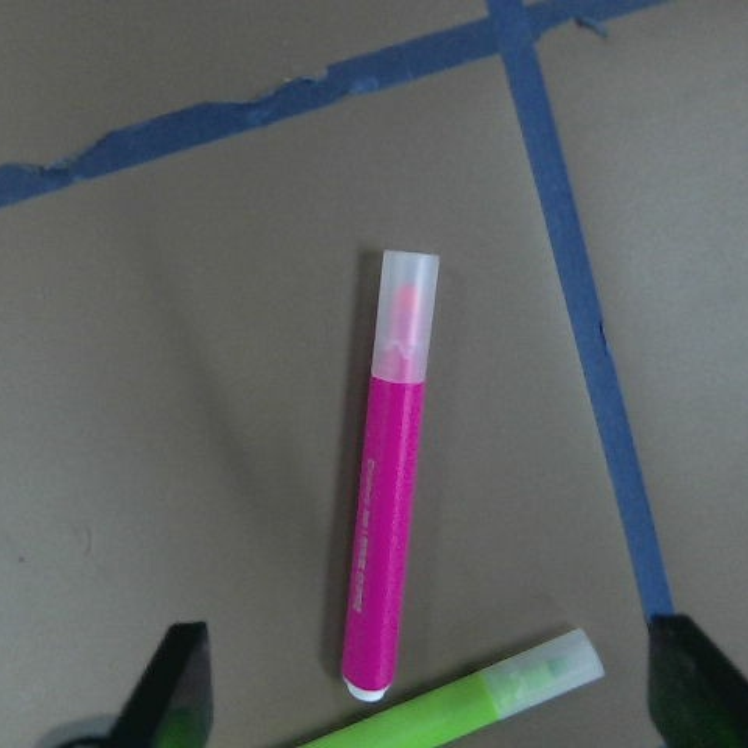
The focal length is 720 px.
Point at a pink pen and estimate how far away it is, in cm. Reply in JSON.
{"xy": [407, 289], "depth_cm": 19.4}
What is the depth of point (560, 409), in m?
0.217
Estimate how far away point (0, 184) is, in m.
0.186
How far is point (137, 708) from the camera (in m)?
0.113
